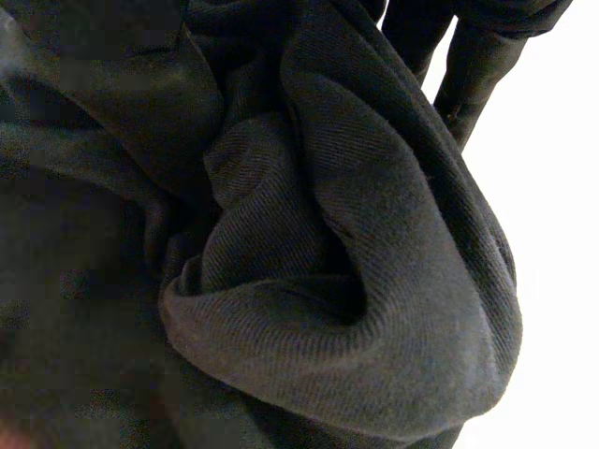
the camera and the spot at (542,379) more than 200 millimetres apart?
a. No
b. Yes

b. Yes

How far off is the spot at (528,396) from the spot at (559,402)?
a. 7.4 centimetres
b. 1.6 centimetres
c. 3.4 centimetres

c. 3.4 centimetres

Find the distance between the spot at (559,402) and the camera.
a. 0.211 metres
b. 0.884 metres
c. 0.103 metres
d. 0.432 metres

d. 0.432 metres

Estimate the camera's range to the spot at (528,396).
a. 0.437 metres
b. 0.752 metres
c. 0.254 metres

a. 0.437 metres

